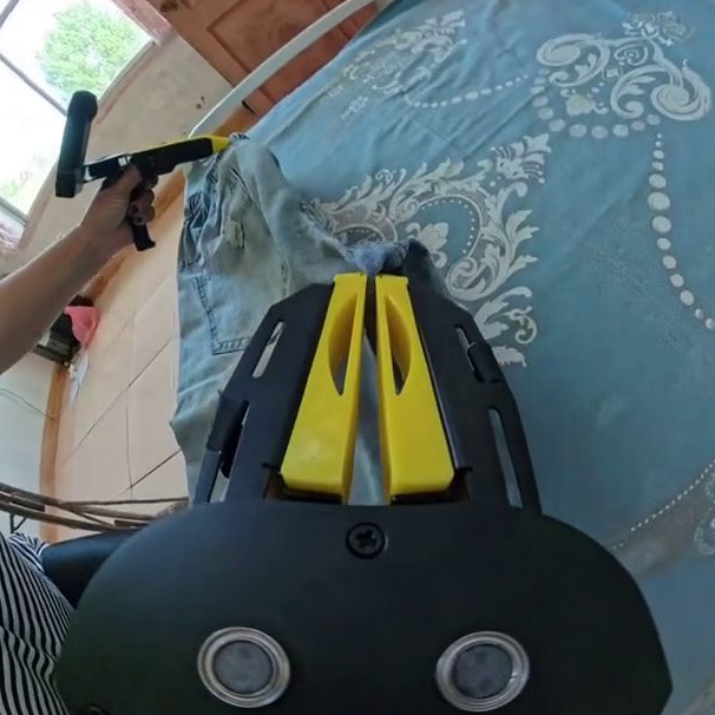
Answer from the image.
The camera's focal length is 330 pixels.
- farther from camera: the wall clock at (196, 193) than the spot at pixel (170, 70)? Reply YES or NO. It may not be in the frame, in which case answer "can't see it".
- can't see it
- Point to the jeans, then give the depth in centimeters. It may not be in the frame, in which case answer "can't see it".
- (233, 263), 44.5cm
